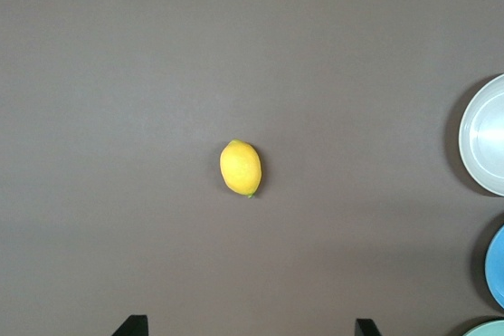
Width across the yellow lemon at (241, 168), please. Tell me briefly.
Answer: Best guess: 2.7 inches.
